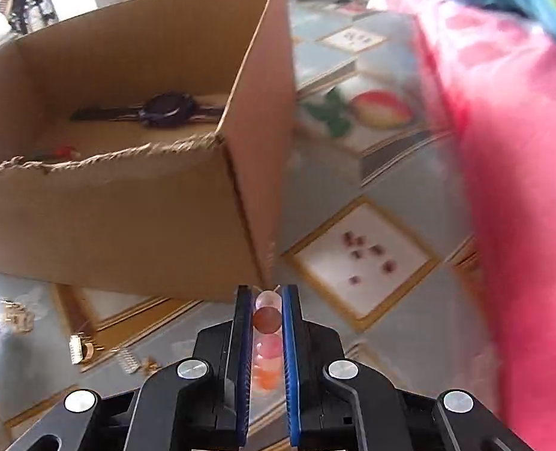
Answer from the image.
Give me the range from the camera to pixel (523, 405). No need to be exact. Reply in plain English. Around 4 inches.
what is distance of pixel (334, 168) to the camera
No need to be exact. Reply in plain English. 8 inches from the camera.
What is the distance between the camera and the dark watch located at (167, 110)? No need to be exact. Reply in plain English. I'd estimate 10 inches.
